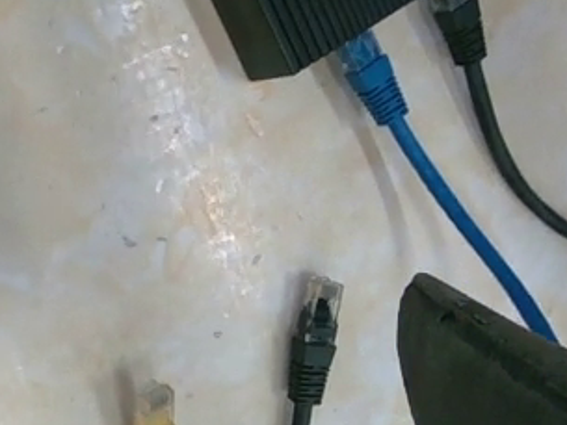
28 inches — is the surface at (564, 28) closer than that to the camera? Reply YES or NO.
YES
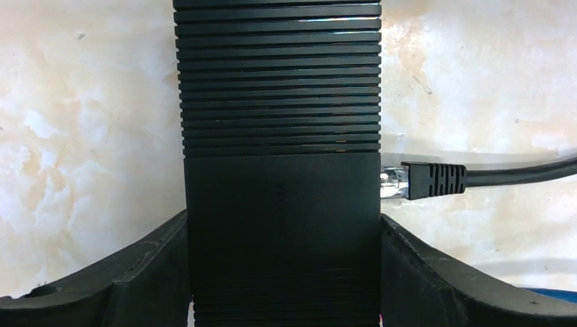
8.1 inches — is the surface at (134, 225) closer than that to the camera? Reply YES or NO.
YES
